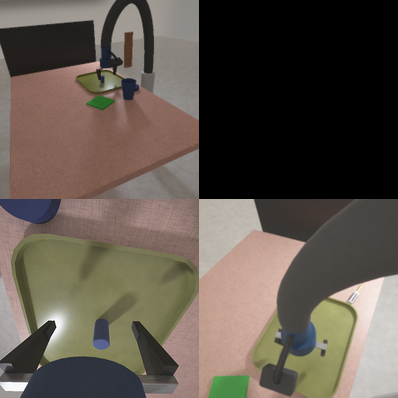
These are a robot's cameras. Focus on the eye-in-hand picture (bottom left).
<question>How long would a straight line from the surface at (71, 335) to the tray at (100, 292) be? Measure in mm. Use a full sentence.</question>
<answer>The segment joining the surface at (71, 335) and the tray at (100, 292) has a length of 118 mm.</answer>
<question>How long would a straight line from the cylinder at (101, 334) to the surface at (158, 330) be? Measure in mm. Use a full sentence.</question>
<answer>The segment joining the cylinder at (101, 334) and the surface at (158, 330) has a length of 123 mm.</answer>
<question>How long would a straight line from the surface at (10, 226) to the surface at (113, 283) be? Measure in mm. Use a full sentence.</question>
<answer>The segment joining the surface at (10, 226) and the surface at (113, 283) has a length of 154 mm.</answer>
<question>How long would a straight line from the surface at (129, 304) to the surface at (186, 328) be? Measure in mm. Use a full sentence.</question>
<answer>The segment joining the surface at (129, 304) and the surface at (186, 328) has a length of 132 mm.</answer>
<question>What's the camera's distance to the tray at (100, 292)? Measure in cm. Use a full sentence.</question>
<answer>The distance between the lens and the tray at (100, 292) is 16.0 cm.</answer>
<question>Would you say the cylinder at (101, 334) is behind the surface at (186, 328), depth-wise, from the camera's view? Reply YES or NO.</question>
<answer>NO</answer>
